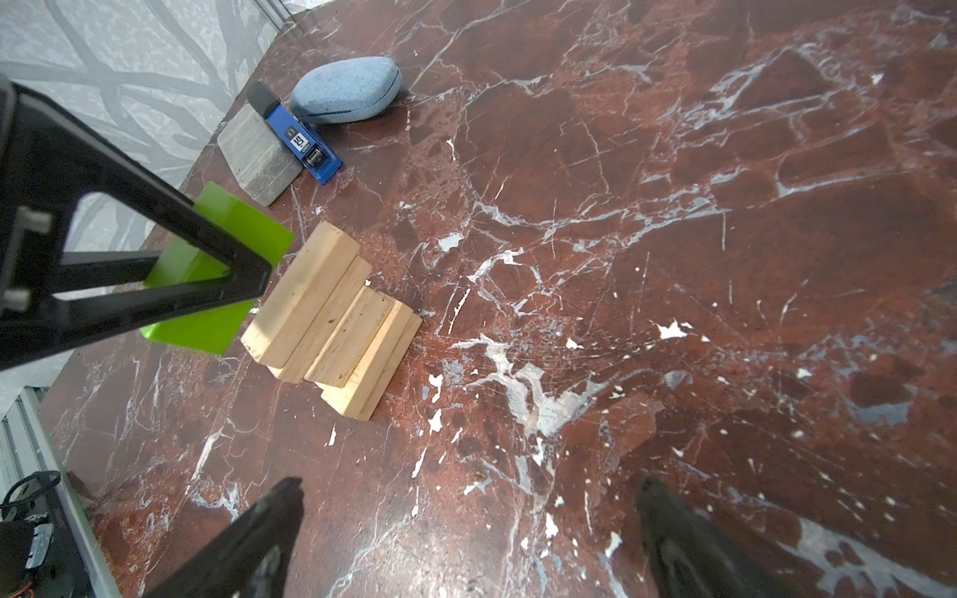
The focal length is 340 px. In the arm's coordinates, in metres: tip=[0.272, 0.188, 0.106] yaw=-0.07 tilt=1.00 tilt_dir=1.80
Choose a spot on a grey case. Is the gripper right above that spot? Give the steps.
Grey case: at (259, 155)
Going straight down, the gripper lands at: (543, 487)
Error right in the picture: about -0.273 m
Error up in the picture: about 0.312 m
Picture right, in the arm's axes = (cos(yaw), sin(yaw)) = (cos(-0.07), sin(-0.07)) = (0.998, -0.070)
Picture up, in the arm's axes = (-sin(yaw), cos(yaw)) = (0.070, 0.998)
Move = error right * picture right + error up * picture up = -0.273 * (0.998, -0.070) + 0.312 * (0.070, 0.998) = (-0.251, 0.330) m
New position = tip + move = (0.272, 0.188) + (-0.251, 0.330) = (0.021, 0.518) m
Length of the move = sqrt((-0.251)^2 + 0.330^2) = 0.415 m
Lined up (within 0.02 m)? 0.415 >= 0.02, so no
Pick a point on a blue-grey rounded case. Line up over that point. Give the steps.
Blue-grey rounded case: at (344, 90)
Going straight down, the gripper lands at: (543, 487)
Error right in the picture: about -0.155 m
Error up in the picture: about 0.341 m
Picture right, in the arm's axes = (cos(yaw), sin(yaw)) = (cos(-0.07), sin(-0.07)) = (0.998, -0.070)
Picture up, in the arm's axes = (-sin(yaw), cos(yaw)) = (0.070, 0.998)
Move = error right * picture right + error up * picture up = -0.155 * (0.998, -0.070) + 0.341 * (0.070, 0.998) = (-0.131, 0.351) m
New position = tip + move = (0.272, 0.188) + (-0.131, 0.351) = (0.141, 0.539) m
Length of the move = sqrt((-0.131)^2 + 0.351^2) = 0.375 m
Lined up before the move (within 0.02 m)? 0.375 >= 0.02, so no
